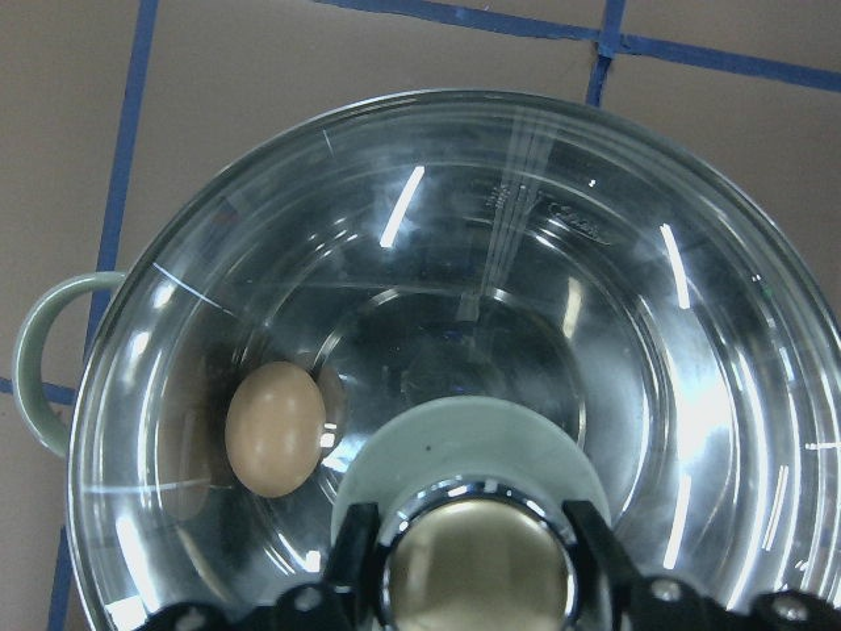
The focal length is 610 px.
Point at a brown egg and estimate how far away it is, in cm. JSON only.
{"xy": [276, 413], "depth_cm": 25.6}
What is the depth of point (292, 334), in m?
0.27
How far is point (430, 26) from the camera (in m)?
0.32
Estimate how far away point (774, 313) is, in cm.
20.0
